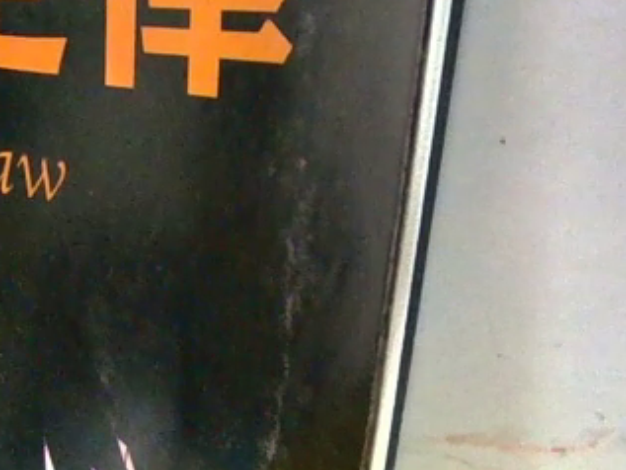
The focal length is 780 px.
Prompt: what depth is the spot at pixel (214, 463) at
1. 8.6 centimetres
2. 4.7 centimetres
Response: 1

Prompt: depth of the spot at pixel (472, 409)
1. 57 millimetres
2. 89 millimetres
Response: 2

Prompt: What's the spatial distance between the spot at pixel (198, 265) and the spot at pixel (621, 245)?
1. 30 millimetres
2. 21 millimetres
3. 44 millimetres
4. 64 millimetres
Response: 3

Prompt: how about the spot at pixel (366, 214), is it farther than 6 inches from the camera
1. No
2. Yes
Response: 1

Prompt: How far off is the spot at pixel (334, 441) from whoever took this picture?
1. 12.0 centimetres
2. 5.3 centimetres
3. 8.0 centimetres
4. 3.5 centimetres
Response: 3

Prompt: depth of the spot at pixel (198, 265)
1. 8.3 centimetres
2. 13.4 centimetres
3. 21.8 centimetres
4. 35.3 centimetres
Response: 1

